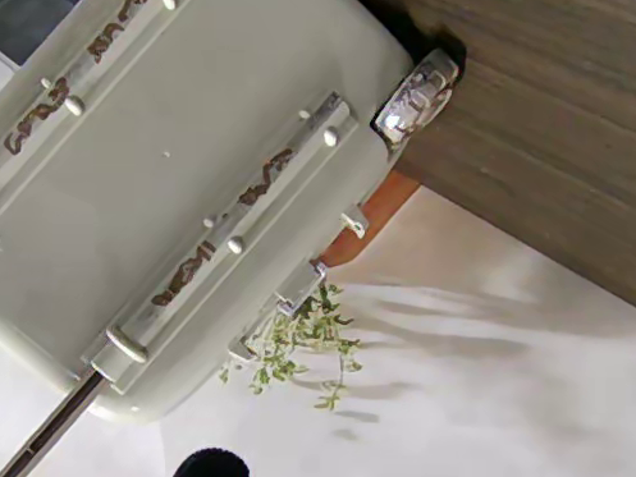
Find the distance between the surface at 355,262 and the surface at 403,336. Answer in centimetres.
~7.3 cm.
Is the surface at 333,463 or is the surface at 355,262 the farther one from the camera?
The surface at 355,262.
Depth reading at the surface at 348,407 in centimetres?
~48.2 cm.
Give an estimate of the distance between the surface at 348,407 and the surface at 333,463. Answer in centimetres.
~4.1 cm.
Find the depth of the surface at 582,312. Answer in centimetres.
~45.8 cm.
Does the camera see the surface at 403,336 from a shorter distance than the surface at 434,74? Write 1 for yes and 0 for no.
0
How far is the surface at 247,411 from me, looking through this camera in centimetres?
~50.6 cm.
